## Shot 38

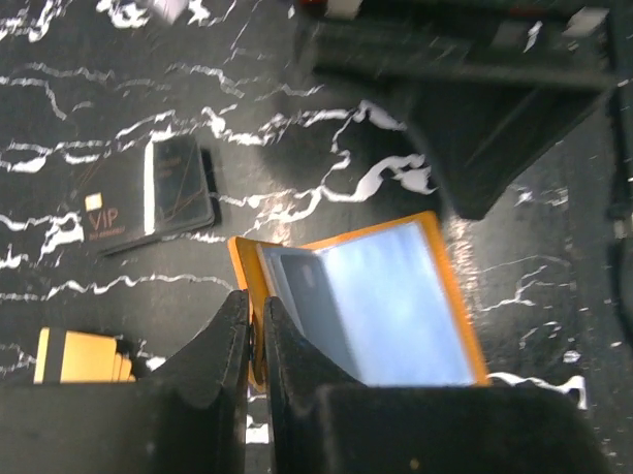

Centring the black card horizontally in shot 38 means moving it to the right.
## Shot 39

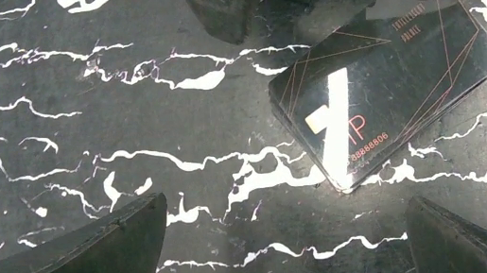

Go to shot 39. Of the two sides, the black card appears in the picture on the right.
